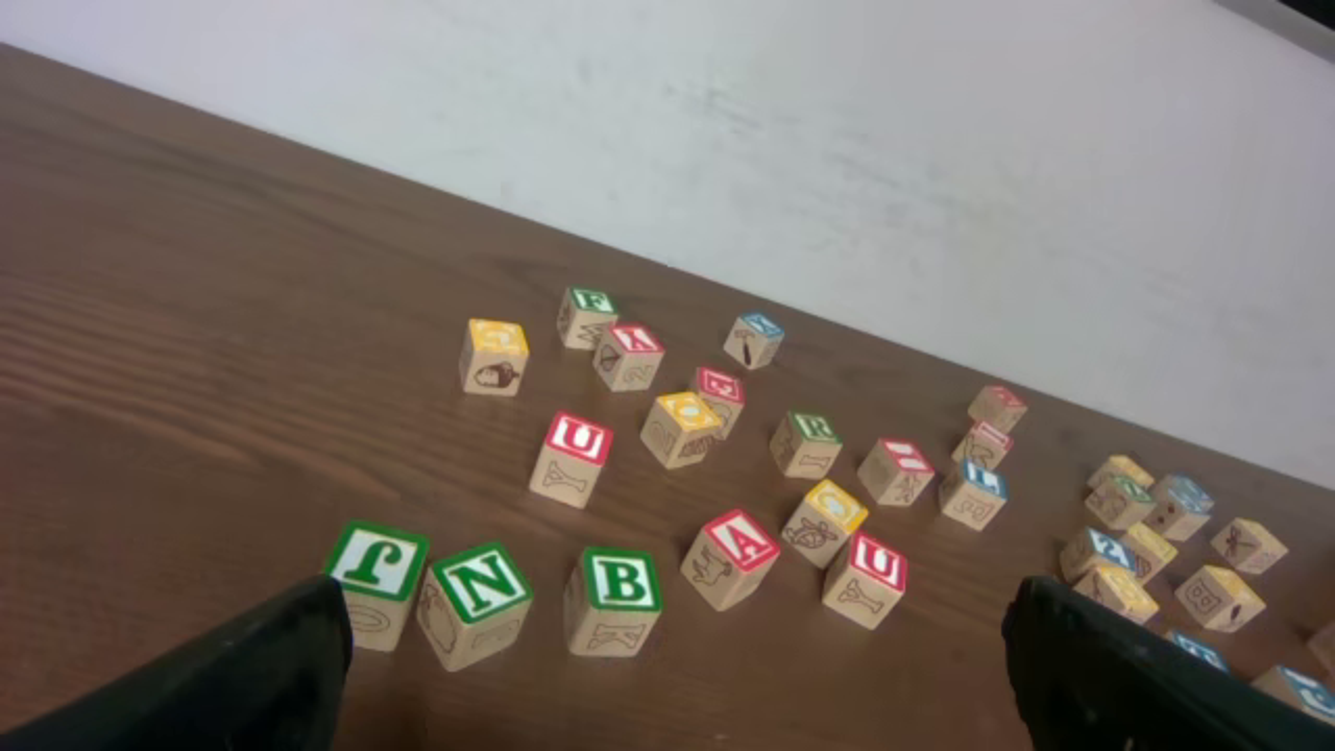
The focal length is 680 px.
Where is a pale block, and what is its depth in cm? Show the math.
Pixel: (1217, 595)
Edge pixels: (1197, 622), (1240, 579)
Span in pixels = √((1240 - 1197)² + (622 - 579)²) = 61 px
Real span ≈ 4.1 cm
Distance from the camera = focal length · real span / span in pixels = 680 · 4.1 / 61 = 45.7 cm
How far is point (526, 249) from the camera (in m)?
0.544
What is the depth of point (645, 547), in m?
0.331
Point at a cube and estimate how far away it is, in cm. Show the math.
Pixel: (735, 551)
Edge pixels: (697, 590), (760, 527)
Span in pixels = √((760 - 697)² + (590 - 527)²) = 89 px
Real span ≈ 4.2 cm
Distance from the camera = focal length · real span / span in pixels = 680 · 4.2 / 89 = 32.1 cm
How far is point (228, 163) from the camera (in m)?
0.480
